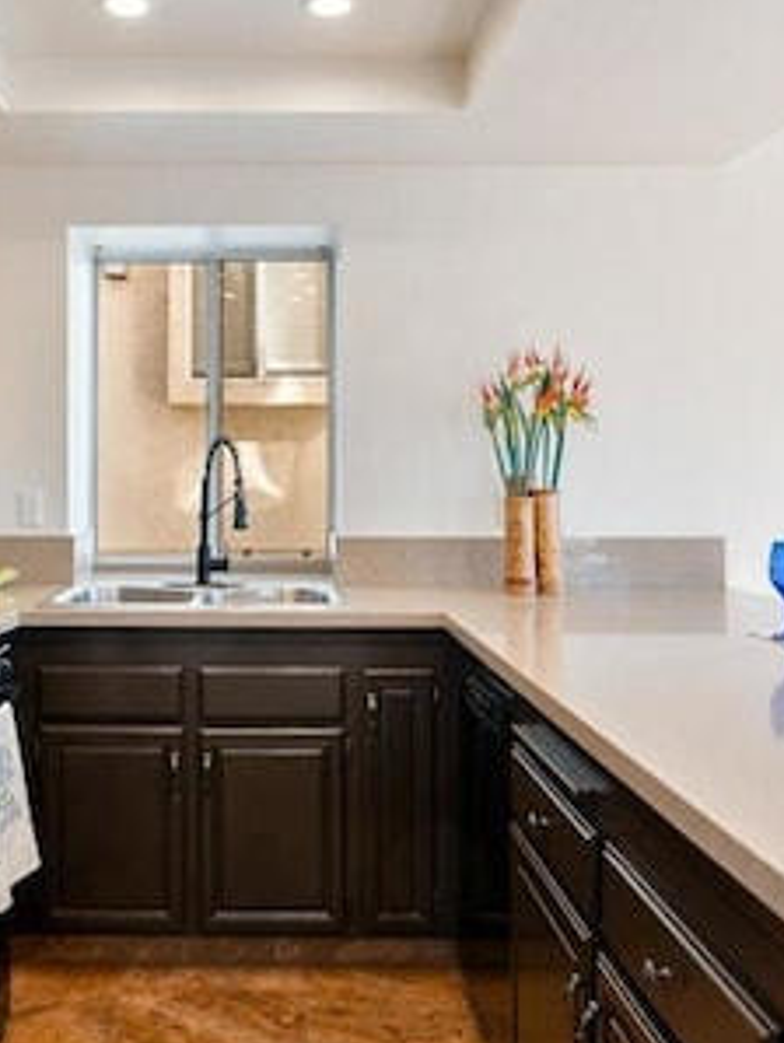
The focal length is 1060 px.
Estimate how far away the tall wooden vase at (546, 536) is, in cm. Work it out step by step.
Edges: (545, 490), (549, 595)
Actual size ≈ 30.4 cm
Size in pixels = sqrt((549 - 545)^2 + (595 - 490)^2) = 105 px
Depth = focal length * actual size / size in pixels = 1060 * 30.4 / 105 = 306.9 cm
